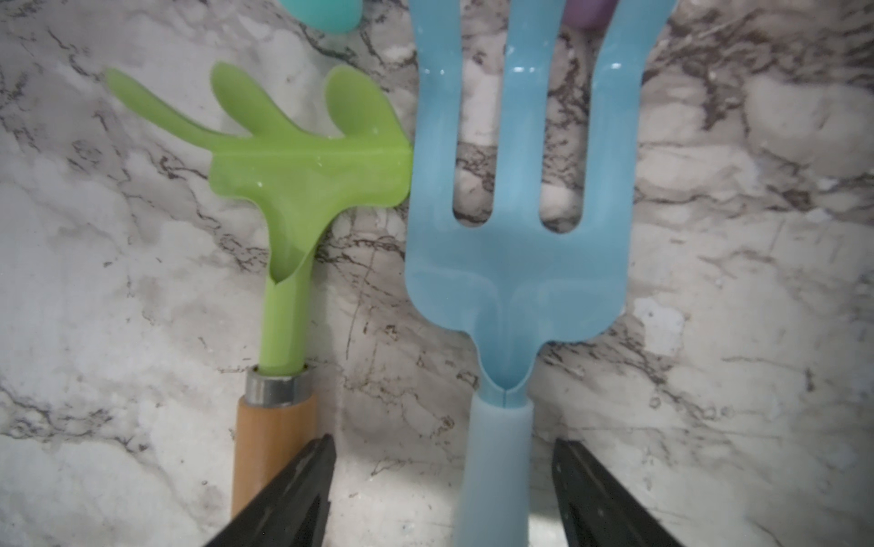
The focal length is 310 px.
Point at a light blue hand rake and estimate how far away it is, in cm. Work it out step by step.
Pixel: (508, 281)
Endpoints: (406, 270), (626, 274)
Apparent span = sqrt((626 - 406)^2 + (274 - 270)^2) = 220 px
Real span: about 6.2 cm
Depth = focal length * real span / apparent span = 310 * 6.2 / 220 = 8.7 cm
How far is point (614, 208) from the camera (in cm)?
8.6
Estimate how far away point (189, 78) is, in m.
0.110
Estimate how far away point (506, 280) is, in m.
0.087
